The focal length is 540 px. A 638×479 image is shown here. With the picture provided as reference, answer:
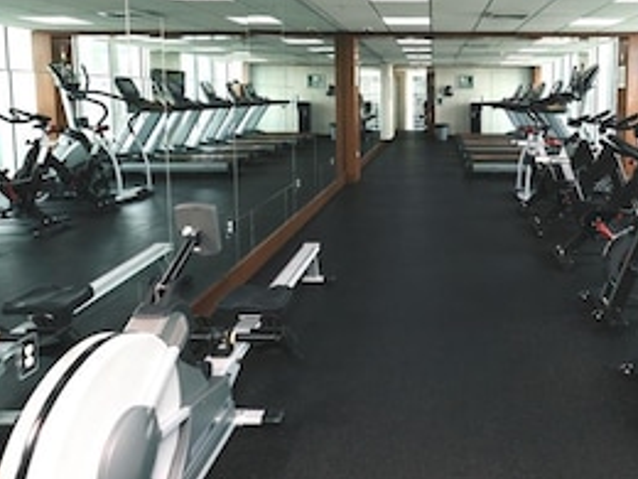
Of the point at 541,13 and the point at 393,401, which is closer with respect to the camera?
the point at 393,401

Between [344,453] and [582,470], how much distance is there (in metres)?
1.00

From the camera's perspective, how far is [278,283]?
3730 millimetres

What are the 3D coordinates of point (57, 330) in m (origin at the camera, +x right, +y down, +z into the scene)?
(-0.97, 0.31, 2.57)

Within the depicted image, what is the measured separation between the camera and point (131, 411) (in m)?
1.95

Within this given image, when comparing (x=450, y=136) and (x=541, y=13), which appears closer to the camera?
(x=541, y=13)

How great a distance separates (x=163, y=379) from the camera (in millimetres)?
2117

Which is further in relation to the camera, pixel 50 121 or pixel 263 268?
pixel 263 268

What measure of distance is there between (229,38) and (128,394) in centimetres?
485

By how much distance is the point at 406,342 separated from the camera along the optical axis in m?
3.50

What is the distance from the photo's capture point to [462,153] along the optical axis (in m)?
11.1

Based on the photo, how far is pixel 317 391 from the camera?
3085 millimetres

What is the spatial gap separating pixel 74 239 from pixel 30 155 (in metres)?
1.51

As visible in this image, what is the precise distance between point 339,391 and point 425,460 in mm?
713

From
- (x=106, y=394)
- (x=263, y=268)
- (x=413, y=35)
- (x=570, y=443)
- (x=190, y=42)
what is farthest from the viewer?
(x=413, y=35)

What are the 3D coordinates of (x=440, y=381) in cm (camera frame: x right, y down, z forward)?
(70, 74, 303)

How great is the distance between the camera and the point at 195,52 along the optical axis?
21.3 feet

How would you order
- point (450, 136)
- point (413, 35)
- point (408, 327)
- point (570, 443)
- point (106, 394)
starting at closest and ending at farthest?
point (106, 394), point (570, 443), point (408, 327), point (413, 35), point (450, 136)

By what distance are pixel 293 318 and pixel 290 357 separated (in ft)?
1.99

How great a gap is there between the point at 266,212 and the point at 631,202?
349 centimetres

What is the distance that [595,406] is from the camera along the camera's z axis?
2.65 m

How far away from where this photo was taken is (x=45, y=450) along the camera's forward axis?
1740 millimetres

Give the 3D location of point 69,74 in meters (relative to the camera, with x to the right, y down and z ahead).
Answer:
(-1.72, -1.25, 4.32)
